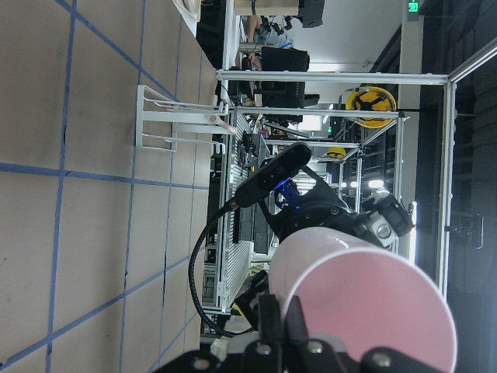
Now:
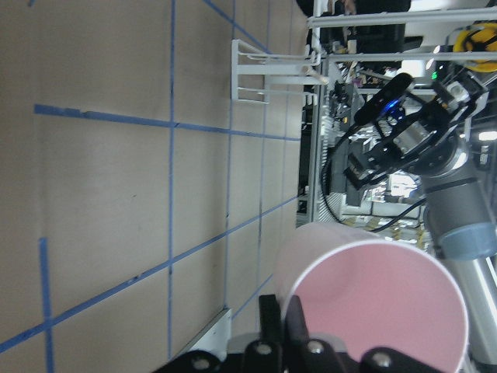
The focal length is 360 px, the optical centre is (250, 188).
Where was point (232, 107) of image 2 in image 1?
[136, 155]
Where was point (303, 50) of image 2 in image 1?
[211, 100]
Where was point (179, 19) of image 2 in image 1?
[76, 58]
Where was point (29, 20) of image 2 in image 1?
out of view
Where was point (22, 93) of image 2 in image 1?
out of view
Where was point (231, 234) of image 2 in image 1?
[129, 295]
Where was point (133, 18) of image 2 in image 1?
[17, 52]
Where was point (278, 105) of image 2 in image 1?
[186, 153]
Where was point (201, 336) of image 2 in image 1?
out of view
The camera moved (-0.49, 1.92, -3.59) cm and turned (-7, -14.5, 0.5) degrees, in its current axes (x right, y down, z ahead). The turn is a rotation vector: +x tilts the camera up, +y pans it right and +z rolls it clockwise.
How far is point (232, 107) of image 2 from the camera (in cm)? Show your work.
Same point in image 1: (136, 155)
Lens distortion: small
With the camera's turn undone = (136, 155) rotated by (7, 14.5, -0.5) degrees = (229, 113)
Parallax in y = 113 - 107 = 6 px, too small to triangulate
Depth ≈ 80.8 cm
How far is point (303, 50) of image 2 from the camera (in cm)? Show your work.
Same point in image 1: (211, 100)
Lens distortion: small
With the camera's turn undone = (211, 100) rotated by (7, 14.5, -0.5) degrees = (302, 51)
Parallax in x = 302 - 303 = -1 px, too small to triangulate
Depth ≈ 136.6 cm
